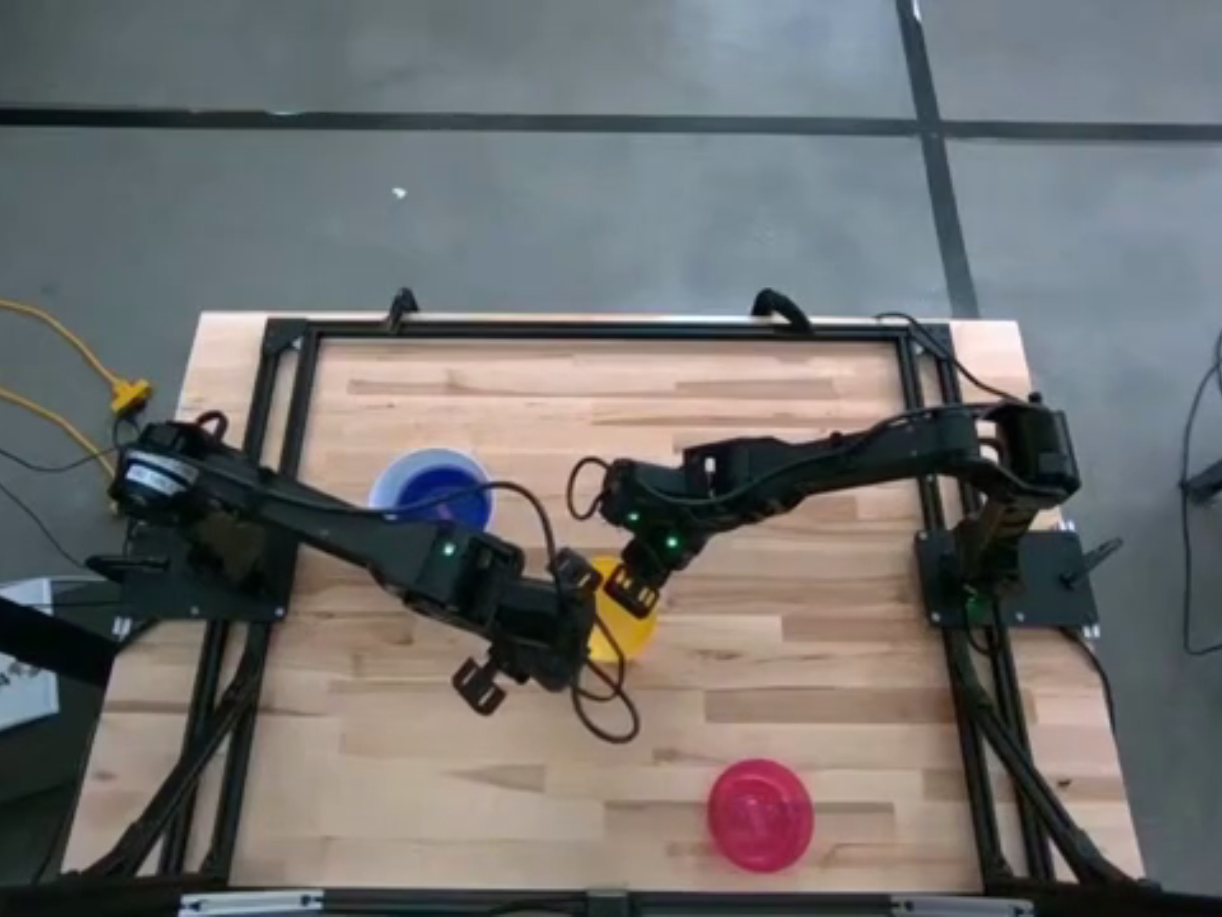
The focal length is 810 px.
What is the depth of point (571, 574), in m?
0.808
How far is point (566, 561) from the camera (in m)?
0.817
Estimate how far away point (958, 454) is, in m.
0.667
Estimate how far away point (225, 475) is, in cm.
63.3
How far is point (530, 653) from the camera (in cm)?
75.6
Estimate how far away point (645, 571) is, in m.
0.858
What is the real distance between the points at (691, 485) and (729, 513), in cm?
5.1
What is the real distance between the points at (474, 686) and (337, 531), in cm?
23.6
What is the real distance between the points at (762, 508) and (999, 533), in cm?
27.7
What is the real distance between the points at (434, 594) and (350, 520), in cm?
9.1
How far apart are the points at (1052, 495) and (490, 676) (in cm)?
53.0
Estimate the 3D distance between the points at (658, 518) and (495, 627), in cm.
18.9
